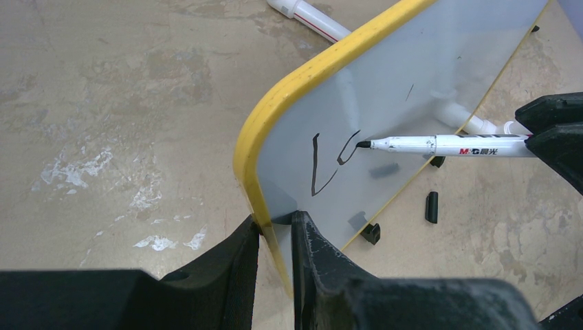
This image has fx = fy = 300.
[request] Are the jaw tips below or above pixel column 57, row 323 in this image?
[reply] above
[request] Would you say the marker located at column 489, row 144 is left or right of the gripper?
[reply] right
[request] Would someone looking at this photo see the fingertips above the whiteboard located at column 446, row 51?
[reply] no
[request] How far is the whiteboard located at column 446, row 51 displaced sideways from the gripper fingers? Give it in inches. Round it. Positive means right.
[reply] 3
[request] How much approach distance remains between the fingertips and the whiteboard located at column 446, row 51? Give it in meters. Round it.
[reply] 0.06
